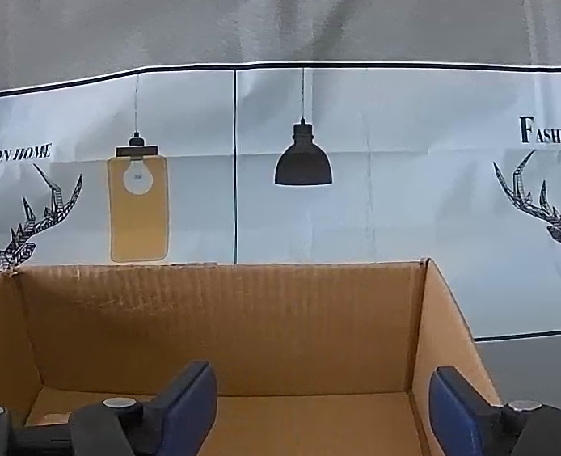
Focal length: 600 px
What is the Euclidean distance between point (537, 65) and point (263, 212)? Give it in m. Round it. I'd say 0.34 m.
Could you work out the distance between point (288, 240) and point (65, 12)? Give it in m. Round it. That's roughly 0.34 m.
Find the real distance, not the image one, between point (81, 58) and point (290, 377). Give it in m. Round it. About 0.40 m.
